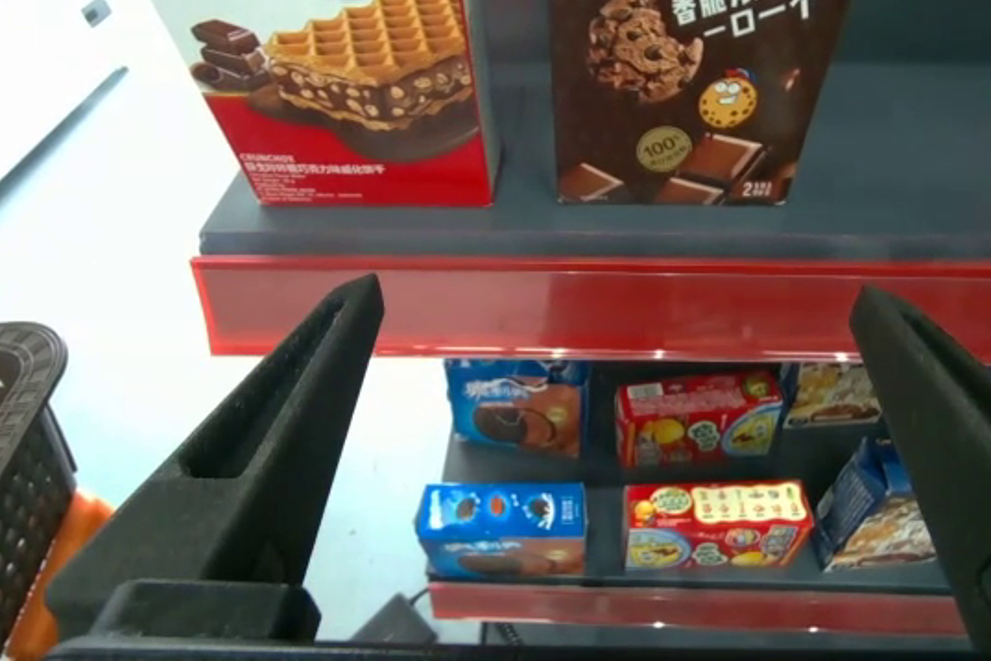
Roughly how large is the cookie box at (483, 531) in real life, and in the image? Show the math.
Physical span ≈ 13.2 cm
Endpoints: (417, 531), (584, 531)
Span in pixels = 584 − 417 = 167 px
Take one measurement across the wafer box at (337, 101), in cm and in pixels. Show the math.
Physical span ≈ 10.1 cm
Endpoints: (207, 101), (488, 101)
Span in pixels = 488 − 207 = 281 px
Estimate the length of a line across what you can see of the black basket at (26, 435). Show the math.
Physical span ≈ 12.6 cm
Endpoints: (26, 324), (26, 595)
Span in pixels = 595 − 324 = 271 px
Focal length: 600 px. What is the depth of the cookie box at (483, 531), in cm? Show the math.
Depth = focal length × physical span ÷ span in pixels = 600 × 13.2 ÷ 167 = 47.4 cm
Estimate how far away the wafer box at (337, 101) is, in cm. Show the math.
Depth = focal length × physical span ÷ span in pixels = 600 × 10.1 ÷ 281 = 21.6 cm
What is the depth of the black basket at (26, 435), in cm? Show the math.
Depth = focal length × physical span ÷ span in pixels = 600 × 12.6 ÷ 271 = 27.9 cm
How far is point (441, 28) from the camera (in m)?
0.189
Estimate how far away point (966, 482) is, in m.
0.089
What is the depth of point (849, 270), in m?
0.225
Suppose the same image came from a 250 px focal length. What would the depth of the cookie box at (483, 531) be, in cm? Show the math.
Depth = focal length × physical span ÷ span in pixels = 250 × 13.2 ÷ 167 = 19.8 cm
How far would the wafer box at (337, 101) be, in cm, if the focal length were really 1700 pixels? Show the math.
Depth = focal length × physical span ÷ span in pixels = 1700 × 10.1 ÷ 281 = 61.1 cm
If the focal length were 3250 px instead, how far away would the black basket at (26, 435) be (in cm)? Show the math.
Depth = focal length × physical span ÷ span in pixels = 3250 × 12.6 ÷ 271 = 151.1 cm
